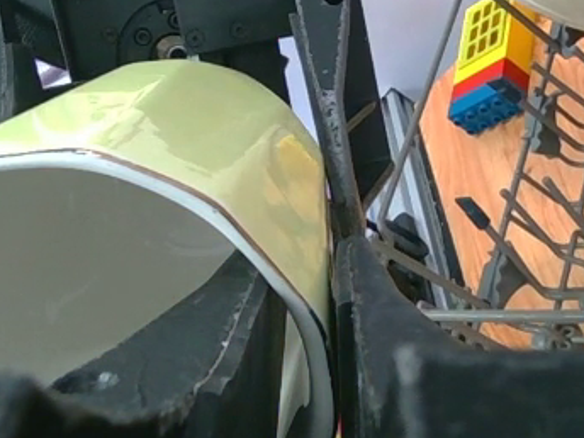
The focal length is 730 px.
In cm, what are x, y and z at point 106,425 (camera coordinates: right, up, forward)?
(-1.1, -1.2, 4.6)

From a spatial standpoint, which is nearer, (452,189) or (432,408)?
(432,408)

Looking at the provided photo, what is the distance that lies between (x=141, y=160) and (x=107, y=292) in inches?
2.24

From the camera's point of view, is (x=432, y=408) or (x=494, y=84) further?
(x=494, y=84)

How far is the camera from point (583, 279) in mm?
455

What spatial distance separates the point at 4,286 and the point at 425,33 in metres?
0.702

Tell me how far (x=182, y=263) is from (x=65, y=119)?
51mm

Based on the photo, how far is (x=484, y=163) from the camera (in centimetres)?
61.6

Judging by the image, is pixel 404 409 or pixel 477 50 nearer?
pixel 404 409

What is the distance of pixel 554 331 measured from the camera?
1.334 feet

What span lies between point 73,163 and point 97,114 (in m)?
0.020

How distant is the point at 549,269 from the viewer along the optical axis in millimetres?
493

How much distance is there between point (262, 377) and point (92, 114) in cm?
5.3

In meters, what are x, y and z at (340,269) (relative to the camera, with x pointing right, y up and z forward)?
(0.008, -0.008, 0.119)

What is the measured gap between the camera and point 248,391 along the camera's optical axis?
9.3cm

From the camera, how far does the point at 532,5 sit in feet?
1.299

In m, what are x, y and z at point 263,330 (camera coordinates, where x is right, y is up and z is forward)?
(-0.004, -0.016, 0.106)

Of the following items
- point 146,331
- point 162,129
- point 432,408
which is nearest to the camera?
point 432,408

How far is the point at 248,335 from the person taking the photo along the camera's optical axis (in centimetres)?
9.2

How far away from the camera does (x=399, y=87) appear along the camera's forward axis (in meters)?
0.824

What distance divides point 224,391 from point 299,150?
86mm

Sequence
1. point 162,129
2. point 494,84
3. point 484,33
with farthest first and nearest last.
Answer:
point 484,33 → point 494,84 → point 162,129

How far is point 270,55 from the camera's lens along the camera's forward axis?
24.4 cm
